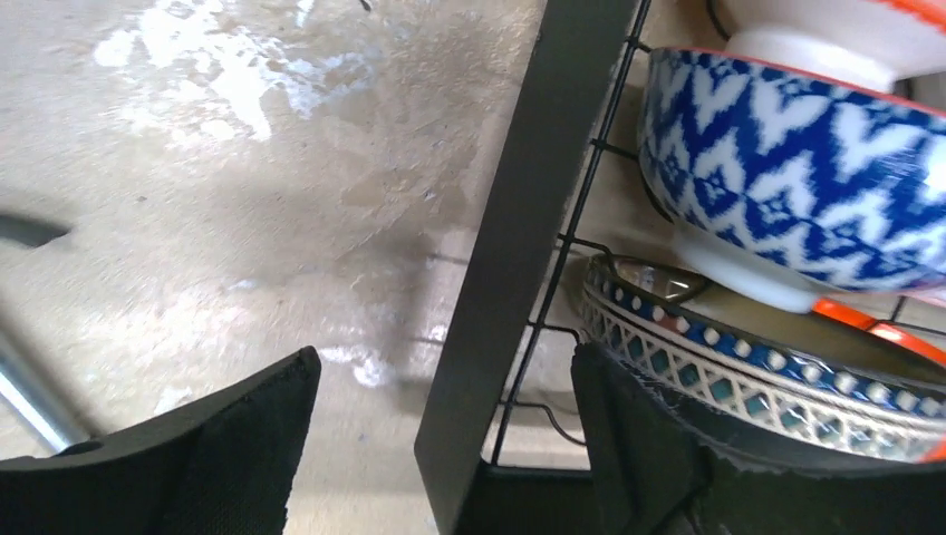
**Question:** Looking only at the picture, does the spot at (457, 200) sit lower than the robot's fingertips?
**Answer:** no

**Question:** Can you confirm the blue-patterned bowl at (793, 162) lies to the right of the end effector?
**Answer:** yes

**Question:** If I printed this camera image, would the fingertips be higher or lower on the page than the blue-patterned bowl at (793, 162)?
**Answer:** lower

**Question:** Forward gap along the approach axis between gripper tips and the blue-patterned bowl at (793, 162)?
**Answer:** roughly 1.3 cm

